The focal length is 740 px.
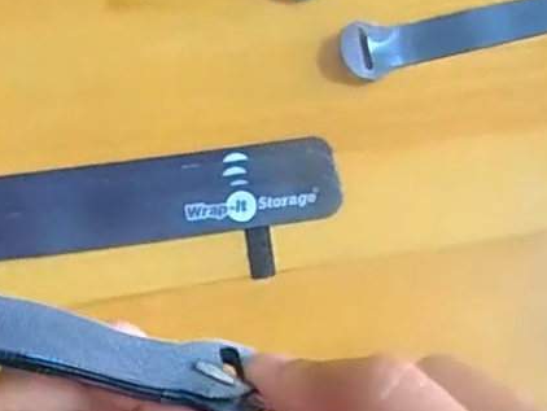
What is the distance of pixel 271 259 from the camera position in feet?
1.053

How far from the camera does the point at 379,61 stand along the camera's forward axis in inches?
13.26

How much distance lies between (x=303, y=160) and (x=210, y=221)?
0.049 m

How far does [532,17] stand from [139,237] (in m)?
0.210

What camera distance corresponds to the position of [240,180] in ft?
1.069

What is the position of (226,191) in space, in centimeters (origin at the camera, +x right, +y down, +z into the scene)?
(-2.1, -0.6, 32.5)

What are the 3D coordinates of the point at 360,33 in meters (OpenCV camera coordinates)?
(0.040, -0.078, 0.333)

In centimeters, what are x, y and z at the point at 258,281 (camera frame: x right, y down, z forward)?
(-0.6, 3.3, 32.0)

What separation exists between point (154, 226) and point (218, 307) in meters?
0.045

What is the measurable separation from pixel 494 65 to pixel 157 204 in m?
0.169

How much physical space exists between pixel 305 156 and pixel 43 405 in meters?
0.171

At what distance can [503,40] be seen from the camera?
0.346m

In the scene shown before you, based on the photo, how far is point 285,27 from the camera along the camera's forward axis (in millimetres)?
346

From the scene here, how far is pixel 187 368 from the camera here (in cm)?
18.8

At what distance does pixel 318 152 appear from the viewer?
0.328 meters

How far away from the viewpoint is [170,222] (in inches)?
12.73

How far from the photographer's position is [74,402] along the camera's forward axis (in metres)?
0.194
